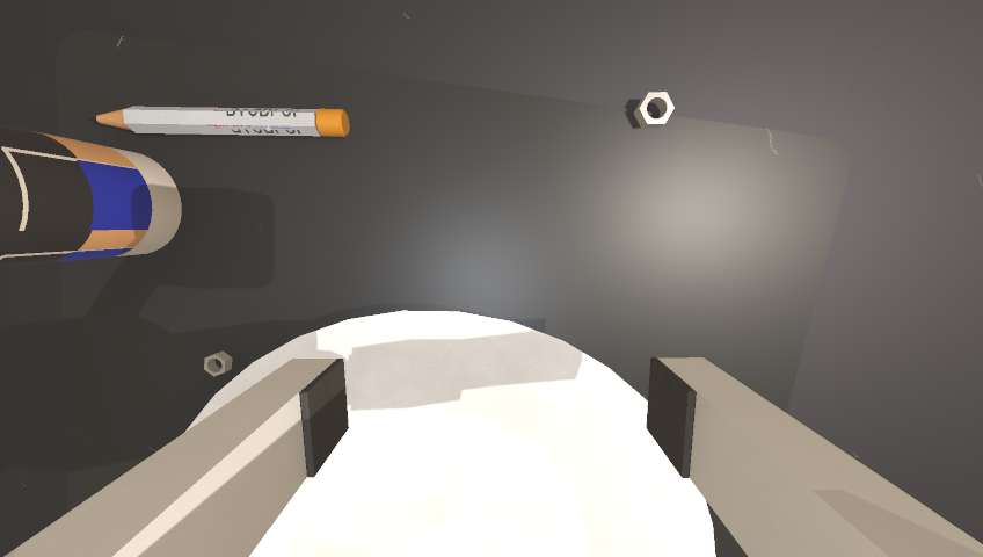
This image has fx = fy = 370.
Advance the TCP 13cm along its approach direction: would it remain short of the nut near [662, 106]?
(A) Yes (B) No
B
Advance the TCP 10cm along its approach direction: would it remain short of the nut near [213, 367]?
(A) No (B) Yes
A
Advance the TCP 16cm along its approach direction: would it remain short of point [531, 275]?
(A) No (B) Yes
A
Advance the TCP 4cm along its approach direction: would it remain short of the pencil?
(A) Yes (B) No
A
